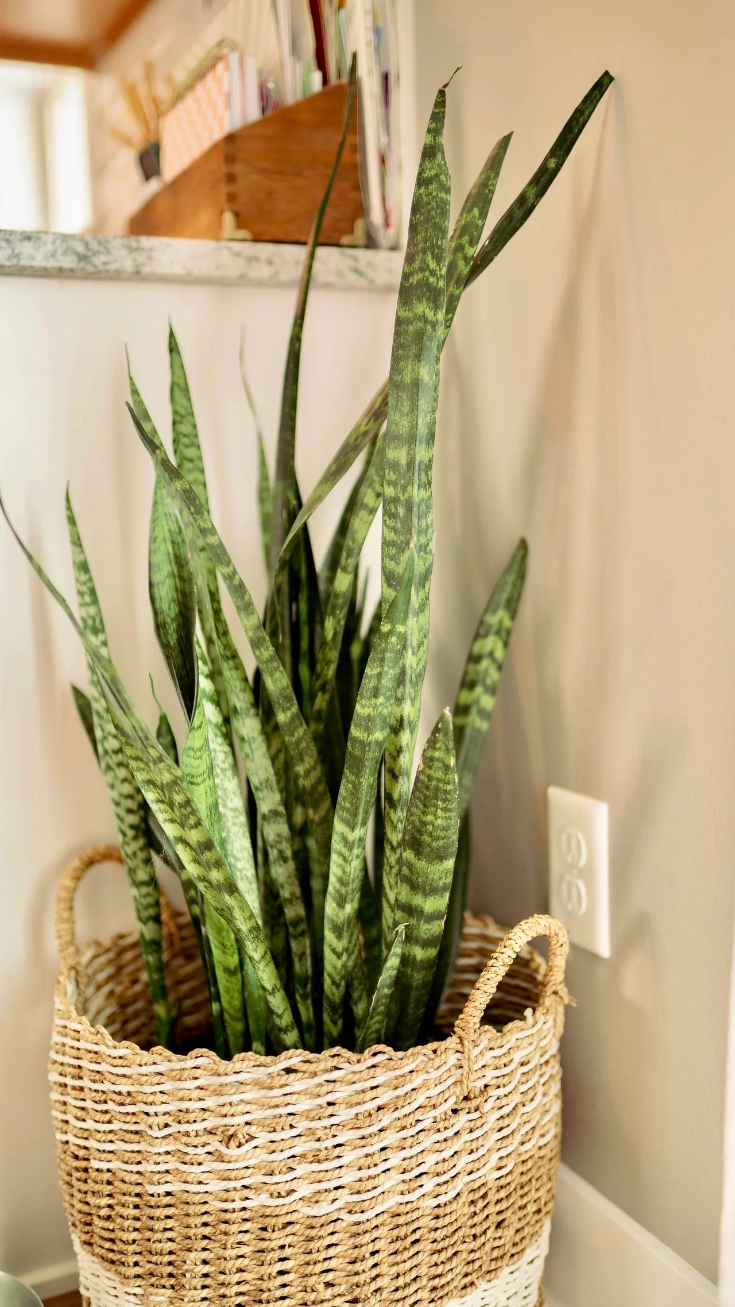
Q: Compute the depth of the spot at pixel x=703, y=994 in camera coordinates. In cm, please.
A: About 94.5 cm.
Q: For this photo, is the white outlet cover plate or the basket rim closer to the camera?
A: The basket rim.
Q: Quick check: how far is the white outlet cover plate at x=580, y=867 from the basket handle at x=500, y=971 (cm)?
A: About 16.3 cm.
